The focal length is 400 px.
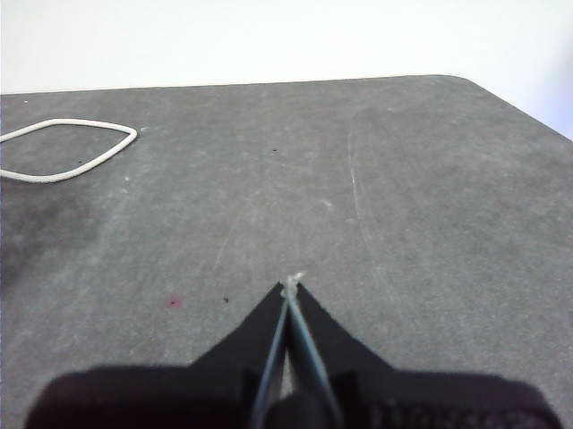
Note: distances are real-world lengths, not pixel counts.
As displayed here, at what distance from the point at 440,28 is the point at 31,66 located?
0.69m

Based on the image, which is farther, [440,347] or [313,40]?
[313,40]

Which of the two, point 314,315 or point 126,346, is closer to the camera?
point 314,315

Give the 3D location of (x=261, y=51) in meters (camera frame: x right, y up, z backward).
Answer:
(-0.055, 0.279, -0.696)

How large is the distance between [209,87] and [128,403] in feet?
2.36

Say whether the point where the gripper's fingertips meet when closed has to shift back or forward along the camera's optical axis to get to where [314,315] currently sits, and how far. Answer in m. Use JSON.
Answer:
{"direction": "back", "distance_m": 0.030}

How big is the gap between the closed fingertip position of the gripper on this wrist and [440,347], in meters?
0.16

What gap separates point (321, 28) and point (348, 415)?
2.332ft

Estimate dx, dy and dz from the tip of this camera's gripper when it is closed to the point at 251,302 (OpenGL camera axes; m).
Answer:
(-0.030, -0.038, -0.152)

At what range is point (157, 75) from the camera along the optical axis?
2.299 feet

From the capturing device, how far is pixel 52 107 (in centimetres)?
62.8

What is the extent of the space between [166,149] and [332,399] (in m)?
0.47

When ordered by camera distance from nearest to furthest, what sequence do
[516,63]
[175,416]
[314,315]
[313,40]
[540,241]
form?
[175,416], [314,315], [540,241], [313,40], [516,63]

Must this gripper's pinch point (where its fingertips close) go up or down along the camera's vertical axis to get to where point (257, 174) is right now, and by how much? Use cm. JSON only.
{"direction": "up", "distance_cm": 6.8}

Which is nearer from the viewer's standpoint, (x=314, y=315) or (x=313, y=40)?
(x=314, y=315)

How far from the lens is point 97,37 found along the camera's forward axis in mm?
656

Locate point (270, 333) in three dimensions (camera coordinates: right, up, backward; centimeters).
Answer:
(-0.5, -2.8, -9.3)

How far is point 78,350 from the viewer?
0.829ft

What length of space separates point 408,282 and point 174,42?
0.58m

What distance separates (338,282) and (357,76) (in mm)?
535

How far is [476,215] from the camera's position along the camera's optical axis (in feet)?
1.23

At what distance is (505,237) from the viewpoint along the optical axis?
0.34 m

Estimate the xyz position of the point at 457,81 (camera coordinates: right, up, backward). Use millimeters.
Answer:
(297, 240, -737)

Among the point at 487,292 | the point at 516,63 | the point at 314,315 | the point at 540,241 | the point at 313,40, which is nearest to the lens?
the point at 314,315

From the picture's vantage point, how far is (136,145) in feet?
1.67

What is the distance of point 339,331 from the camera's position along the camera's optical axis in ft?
0.32

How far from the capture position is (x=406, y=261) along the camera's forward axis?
1.054ft
